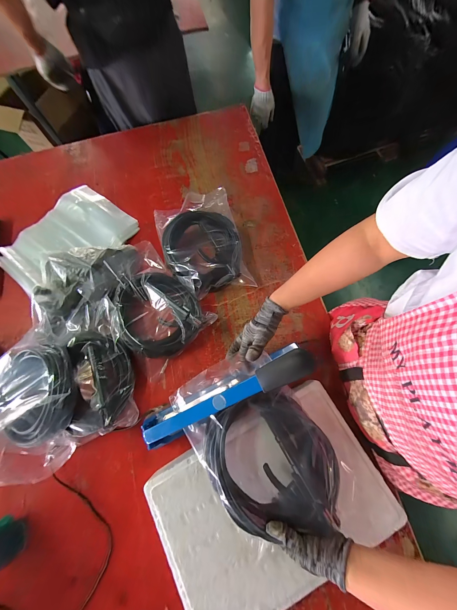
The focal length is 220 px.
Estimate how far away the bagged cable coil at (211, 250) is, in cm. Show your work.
Edge pixels: (187, 193), (218, 289)
Real span: about 29.5 cm
Apparent span = sqrt((218 - 187)^2 + (289 - 193)^2) = 101 px
Depth = focal length * real span / apparent span = 220 * 29.5 / 101 = 64.3 cm
